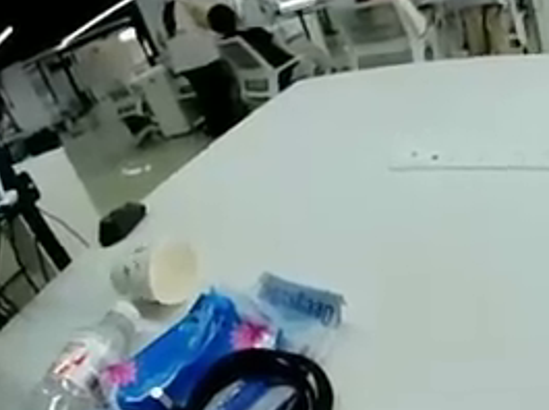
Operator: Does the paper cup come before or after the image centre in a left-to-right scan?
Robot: Before
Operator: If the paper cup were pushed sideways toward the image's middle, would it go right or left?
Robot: Right
